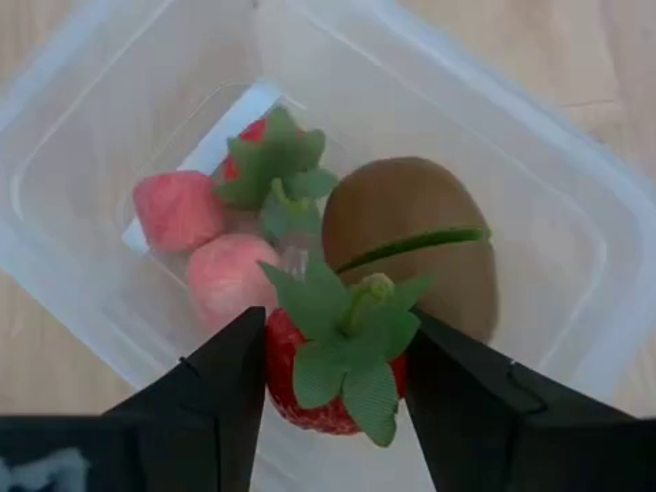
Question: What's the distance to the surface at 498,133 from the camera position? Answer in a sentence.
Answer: Measured from the camera, the surface at 498,133 is 18.1 centimeters away.

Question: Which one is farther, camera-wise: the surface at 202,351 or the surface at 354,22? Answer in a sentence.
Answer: Of the surface at 202,351 and the surface at 354,22, the camera is farther from the surface at 354,22.

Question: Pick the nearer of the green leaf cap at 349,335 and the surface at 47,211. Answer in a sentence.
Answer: In this photo, of the green leaf cap at 349,335 and the surface at 47,211, the one closer to the camera is the green leaf cap at 349,335.

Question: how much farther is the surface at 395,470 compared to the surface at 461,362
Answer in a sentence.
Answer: Depth-wise, the surface at 395,470 exceeds the surface at 461,362 by 8.1 centimeters.

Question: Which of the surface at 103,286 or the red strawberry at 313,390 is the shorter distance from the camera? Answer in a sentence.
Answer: Measured from the camera, the closer of the surface at 103,286 and the red strawberry at 313,390 is the red strawberry at 313,390.

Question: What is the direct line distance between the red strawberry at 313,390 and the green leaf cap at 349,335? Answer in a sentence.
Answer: The straight-line distance between the red strawberry at 313,390 and the green leaf cap at 349,335 is 1.2 centimeters.

